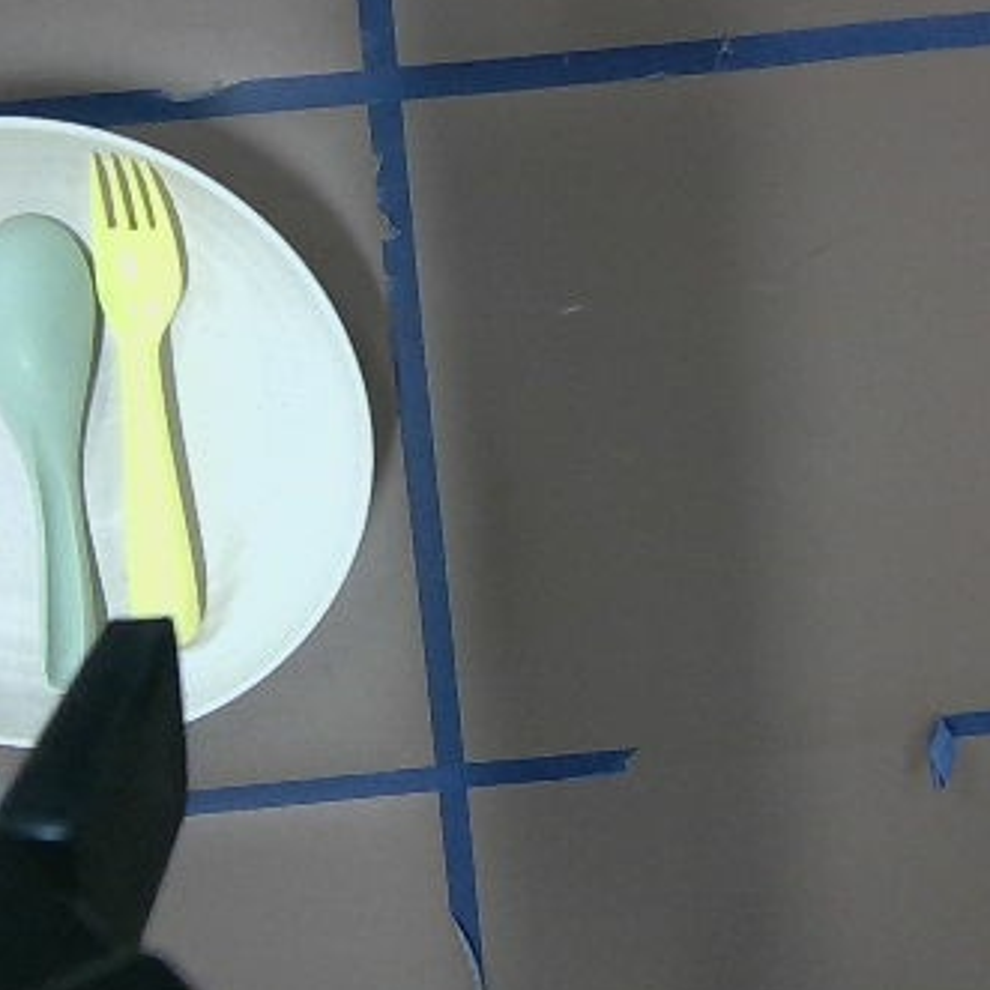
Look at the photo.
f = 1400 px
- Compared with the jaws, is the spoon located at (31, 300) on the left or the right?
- left
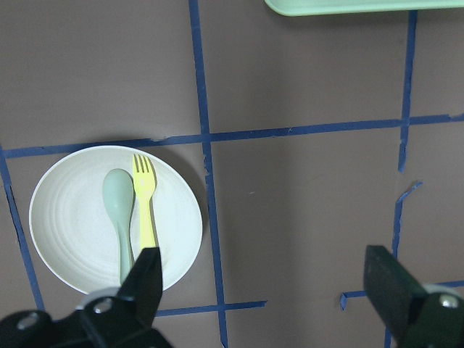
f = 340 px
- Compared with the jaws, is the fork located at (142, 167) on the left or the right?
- left
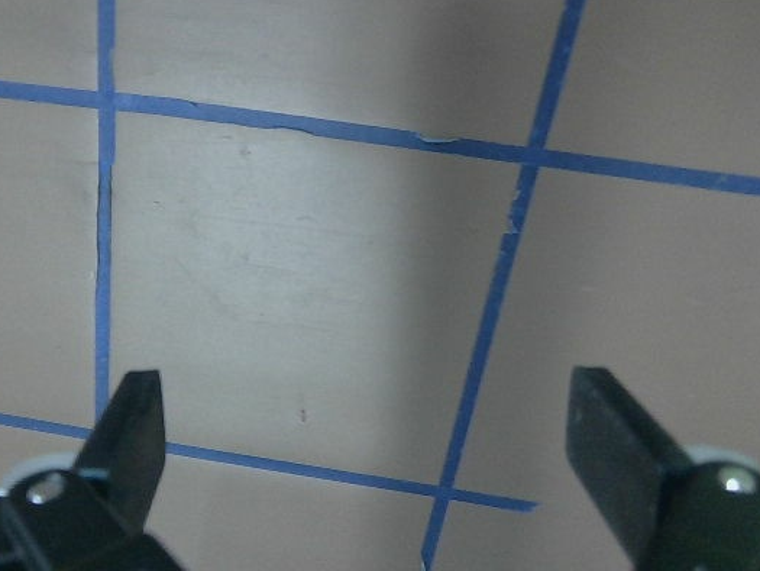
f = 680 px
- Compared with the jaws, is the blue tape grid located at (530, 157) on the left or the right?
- right
